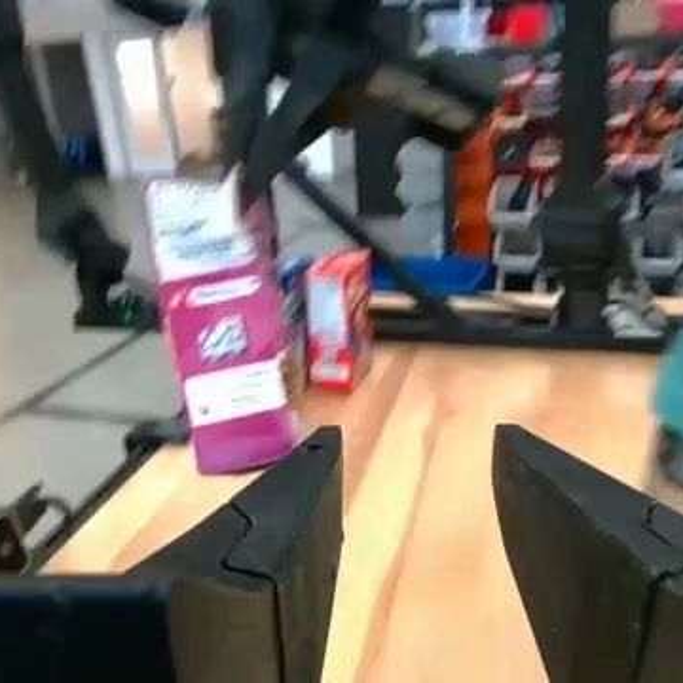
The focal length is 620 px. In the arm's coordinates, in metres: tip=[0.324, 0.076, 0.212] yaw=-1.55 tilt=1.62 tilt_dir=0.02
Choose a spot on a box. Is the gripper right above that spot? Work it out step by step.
Box: pixel (211, 332)
Where the gripper would land: below the picture
Offset right in the picture ≈ -0.067 m
Offset up in the picture ≈ 0.128 m
Picture right, in the arm's axes = (cos(yaw), sin(yaw)) = (cos(-1.55), sin(-1.55)) = (0.021, -1.000)
Picture up, in the arm's axes = (-sin(yaw), cos(yaw)) = (1.000, 0.021)
Move = offset right * picture right + offset up * picture up = -0.067 * (0.021, -1.000) + 0.128 * (1.000, 0.021) = (0.127, 0.070) m
New position = tip + move = (0.324, 0.076) + (0.127, 0.070) = (0.451, 0.146) m
Length of the move = sqrt(0.127^2 + 0.070^2) = 0.145 m
Lined up (within 0.02 m)? 0.145 >= 0.02, so no
